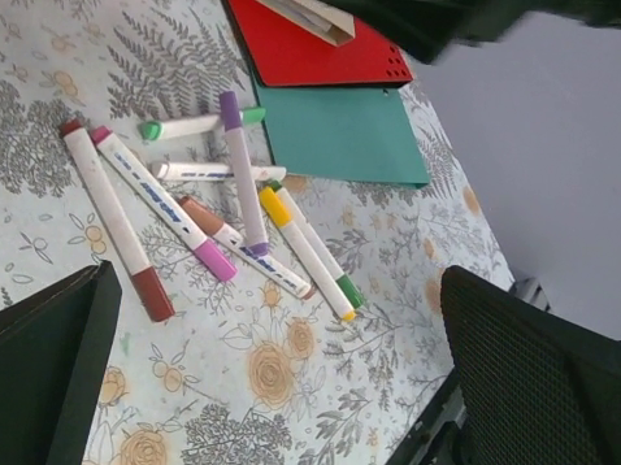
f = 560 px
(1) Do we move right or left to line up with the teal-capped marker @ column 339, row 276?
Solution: Relative to the end effector, the teal-capped marker @ column 339, row 276 falls on the right.
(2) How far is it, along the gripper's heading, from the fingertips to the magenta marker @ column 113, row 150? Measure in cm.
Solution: Counting only the direction the gripper points, the magenta marker @ column 113, row 150 is ahead of the jaw tips by 14.9cm.
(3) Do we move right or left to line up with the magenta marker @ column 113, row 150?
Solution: To bring the tool in line with the magenta marker @ column 113, row 150, nudge it left.
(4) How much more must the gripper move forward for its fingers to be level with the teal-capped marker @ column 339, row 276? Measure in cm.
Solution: The approach-axis offset between the TCP and the teal-capped marker @ column 339, row 276 is 15.8cm.
